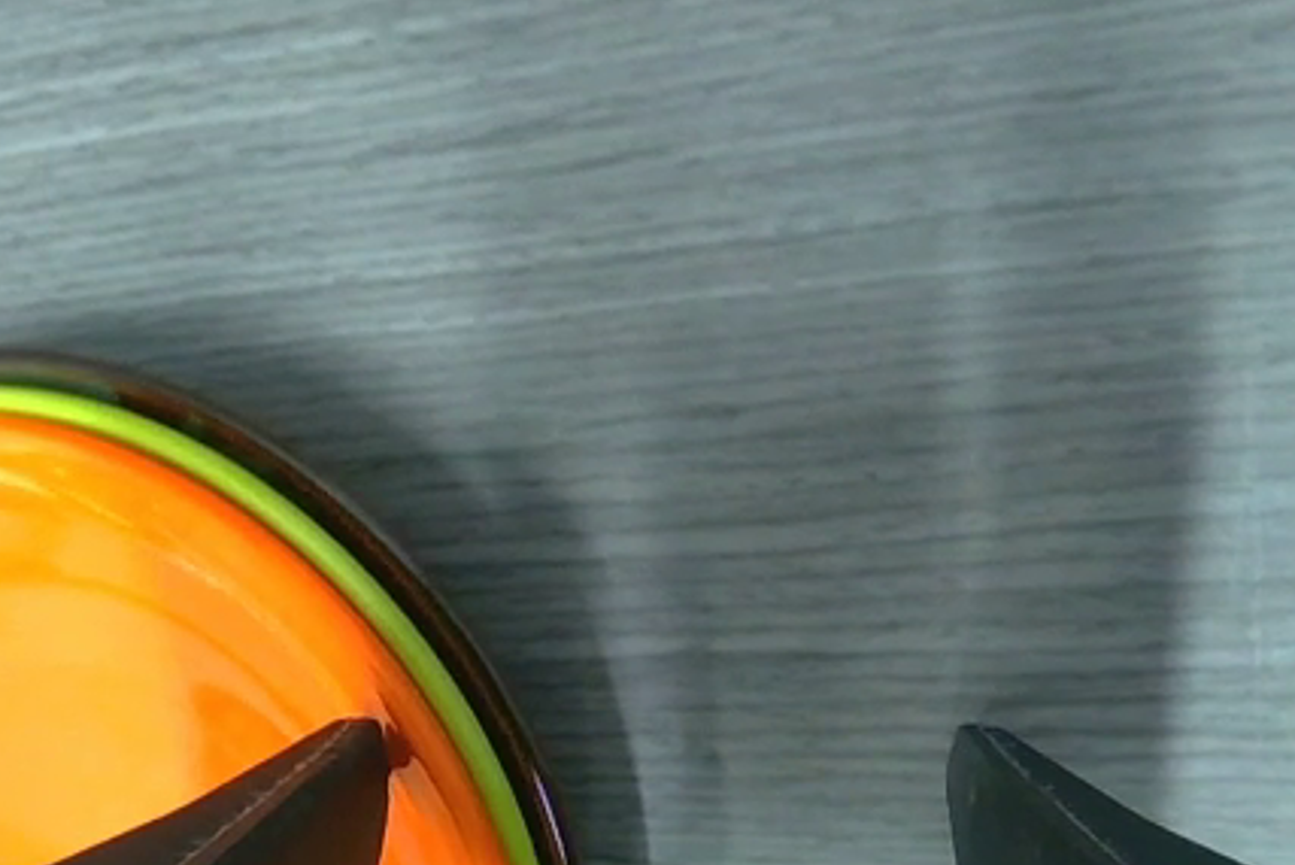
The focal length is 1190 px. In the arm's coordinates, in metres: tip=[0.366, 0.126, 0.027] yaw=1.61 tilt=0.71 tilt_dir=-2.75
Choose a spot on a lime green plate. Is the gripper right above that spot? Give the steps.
Lime green plate: at (438, 690)
Where the gripper would land: (688, 726)
Error right in the image ≈ -0.023 m
Error up in the image ≈ 0.010 m
Image right, in the arm's axes = (cos(yaw), sin(yaw)) = (cos(1.61), sin(1.61)) = (-0.039, 0.999)
Image up, in the arm's axes = (-sin(yaw), cos(yaw)) = (-0.999, -0.039)
Move = error right × image right + error up × image up = -0.023 × (-0.039, 0.999) + 0.010 × (-0.999, -0.039) = (-0.009, -0.023) m
New position = tip + move = (0.366, 0.126) + (-0.009, -0.023) = (0.357, 0.103) m
Length of the move = √((-0.009)² + (-0.023)²) = 0.025 m
Lined up (within 0.02 m)? 0.025 ≥ 0.02, so no
